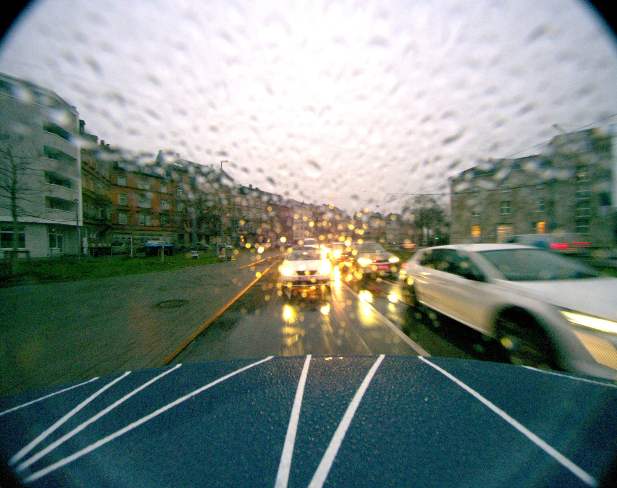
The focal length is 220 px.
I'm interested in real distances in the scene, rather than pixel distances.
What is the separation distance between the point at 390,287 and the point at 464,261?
15.7 ft

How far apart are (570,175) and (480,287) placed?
42999mm

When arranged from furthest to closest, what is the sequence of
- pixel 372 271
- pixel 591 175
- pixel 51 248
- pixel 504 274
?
pixel 591 175, pixel 51 248, pixel 372 271, pixel 504 274

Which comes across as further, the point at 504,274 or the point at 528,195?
the point at 528,195

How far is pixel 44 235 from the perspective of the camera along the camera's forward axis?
2404 cm

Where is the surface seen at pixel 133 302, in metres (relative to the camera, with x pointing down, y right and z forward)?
(1.54, -4.84, 5.96)

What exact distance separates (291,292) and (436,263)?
461 cm

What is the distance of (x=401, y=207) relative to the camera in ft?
222

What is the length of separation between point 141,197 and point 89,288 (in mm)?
46295

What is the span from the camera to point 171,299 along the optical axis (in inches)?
251

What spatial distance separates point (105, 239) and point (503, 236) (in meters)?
65.9

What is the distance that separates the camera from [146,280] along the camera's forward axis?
929cm

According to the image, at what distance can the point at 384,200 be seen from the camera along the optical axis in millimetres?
23973

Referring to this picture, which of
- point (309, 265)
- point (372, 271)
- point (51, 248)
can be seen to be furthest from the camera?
point (51, 248)

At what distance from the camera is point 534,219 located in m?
32.4

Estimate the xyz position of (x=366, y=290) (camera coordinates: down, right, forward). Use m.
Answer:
(1.55, 2.01, 7.60)

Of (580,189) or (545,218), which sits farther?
(545,218)

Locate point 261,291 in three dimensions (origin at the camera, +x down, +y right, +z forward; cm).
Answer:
(165, -179, 802)

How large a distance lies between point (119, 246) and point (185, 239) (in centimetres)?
1787

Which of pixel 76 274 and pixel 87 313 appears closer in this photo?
pixel 87 313

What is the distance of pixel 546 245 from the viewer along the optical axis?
15343 mm

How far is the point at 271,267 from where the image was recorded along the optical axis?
15654mm

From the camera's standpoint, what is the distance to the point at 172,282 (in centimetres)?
907
